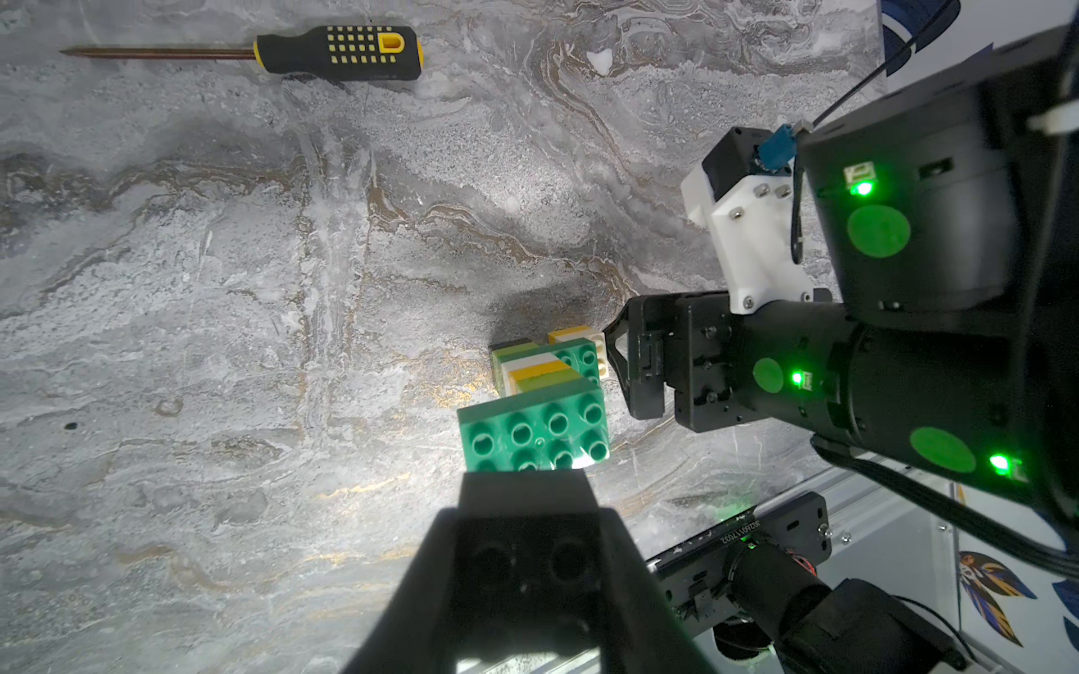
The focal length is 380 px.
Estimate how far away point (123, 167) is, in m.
0.219
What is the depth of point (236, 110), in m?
0.230
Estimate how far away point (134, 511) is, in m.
0.238
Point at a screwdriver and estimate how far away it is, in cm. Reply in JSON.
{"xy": [335, 52], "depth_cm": 22.0}
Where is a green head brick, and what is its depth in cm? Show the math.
Position in the image: (537, 429)
Endpoints: (463, 446), (605, 415)
Size in the image = √((605 − 463)² + (446 − 415)²) = 145 px
Physical size ≈ 6.2 cm
Distance from the camera = focal length × physical size / size in the image = 380 × 6.2 / 145 = 16.2 cm
